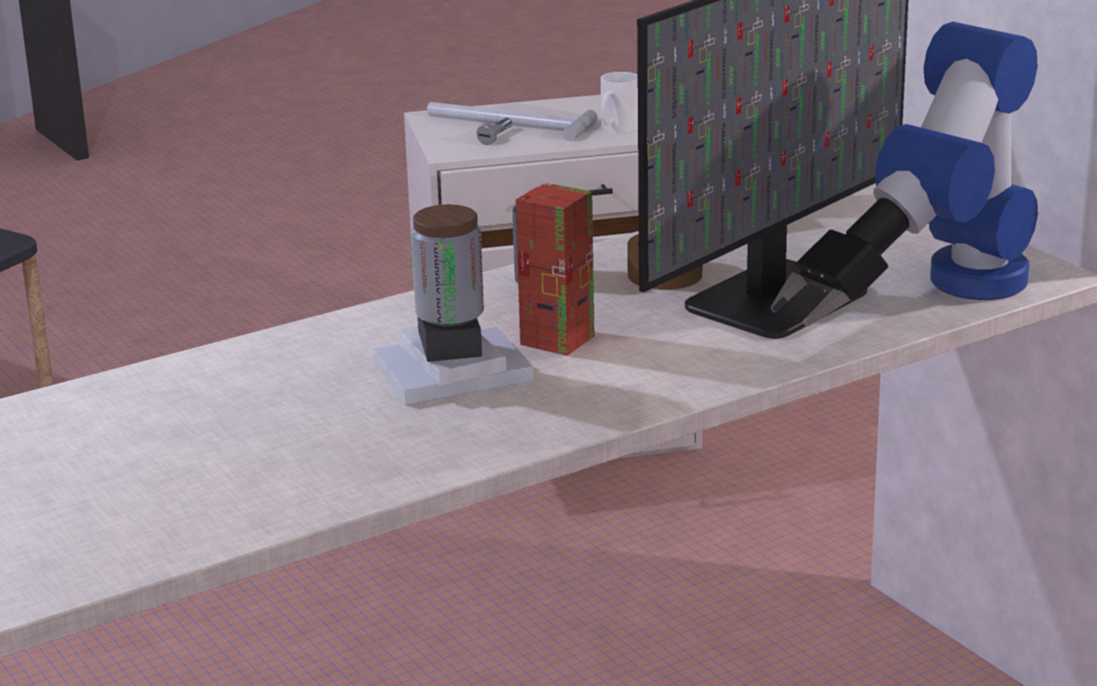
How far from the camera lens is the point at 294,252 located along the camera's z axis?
16.883ft

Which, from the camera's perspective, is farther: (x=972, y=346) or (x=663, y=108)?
(x=972, y=346)

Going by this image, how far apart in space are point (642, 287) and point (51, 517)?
0.772 meters

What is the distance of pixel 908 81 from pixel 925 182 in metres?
0.729

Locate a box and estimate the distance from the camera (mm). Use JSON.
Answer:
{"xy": [555, 267], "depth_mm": 2663}

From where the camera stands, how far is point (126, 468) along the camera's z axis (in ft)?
8.048

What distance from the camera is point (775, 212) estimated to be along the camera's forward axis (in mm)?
2787

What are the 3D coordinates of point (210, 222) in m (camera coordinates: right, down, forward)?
(-0.861, -0.307, 5.345)

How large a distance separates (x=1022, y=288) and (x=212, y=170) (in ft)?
10.739

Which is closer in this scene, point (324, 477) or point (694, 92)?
point (324, 477)

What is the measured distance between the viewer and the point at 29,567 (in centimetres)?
225.2

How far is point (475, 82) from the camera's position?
6359 mm

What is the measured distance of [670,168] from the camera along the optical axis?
8.503ft

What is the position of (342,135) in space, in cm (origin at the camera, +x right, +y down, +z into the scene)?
(-58.4, -58.9, 594.5)

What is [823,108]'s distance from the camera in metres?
2.805

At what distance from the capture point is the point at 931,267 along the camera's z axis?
2.887m

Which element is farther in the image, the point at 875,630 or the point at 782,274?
the point at 875,630

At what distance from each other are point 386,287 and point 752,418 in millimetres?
1075
